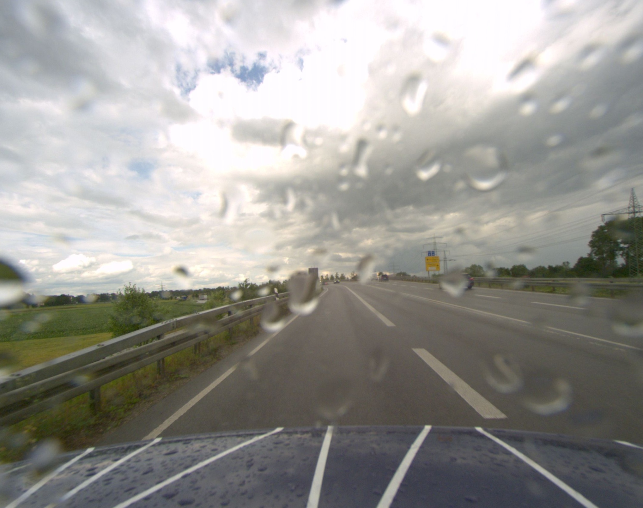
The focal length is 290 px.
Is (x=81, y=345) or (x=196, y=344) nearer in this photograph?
(x=196, y=344)

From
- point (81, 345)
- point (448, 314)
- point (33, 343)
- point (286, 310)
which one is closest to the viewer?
point (448, 314)

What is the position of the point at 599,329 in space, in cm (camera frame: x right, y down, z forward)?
(762, 205, 744)

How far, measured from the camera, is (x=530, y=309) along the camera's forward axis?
1152 cm

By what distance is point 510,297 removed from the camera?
16987 mm

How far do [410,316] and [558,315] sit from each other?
5.11 m

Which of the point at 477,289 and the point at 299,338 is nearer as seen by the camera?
the point at 299,338

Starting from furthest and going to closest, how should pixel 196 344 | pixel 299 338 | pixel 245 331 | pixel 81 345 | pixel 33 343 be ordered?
pixel 33 343, pixel 81 345, pixel 245 331, pixel 299 338, pixel 196 344

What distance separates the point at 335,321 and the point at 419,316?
3.40 meters

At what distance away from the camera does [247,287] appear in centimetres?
3754

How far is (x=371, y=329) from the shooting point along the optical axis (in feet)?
29.2

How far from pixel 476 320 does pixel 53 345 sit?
136ft

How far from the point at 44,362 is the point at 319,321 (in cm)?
2637

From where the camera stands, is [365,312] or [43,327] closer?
[365,312]

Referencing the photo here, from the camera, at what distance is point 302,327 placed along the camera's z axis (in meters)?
10.1

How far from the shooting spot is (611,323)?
26.6 ft

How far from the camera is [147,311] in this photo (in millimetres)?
17241

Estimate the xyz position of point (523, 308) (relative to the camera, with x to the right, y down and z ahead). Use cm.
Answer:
(880, 237, 1204)

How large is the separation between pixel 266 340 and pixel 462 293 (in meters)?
18.5

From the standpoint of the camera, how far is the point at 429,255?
4865 cm

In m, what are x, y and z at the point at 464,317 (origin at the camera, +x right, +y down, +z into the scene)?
(5.50, 2.42, 10.69)

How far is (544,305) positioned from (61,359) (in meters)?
35.5

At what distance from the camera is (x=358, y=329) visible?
906cm
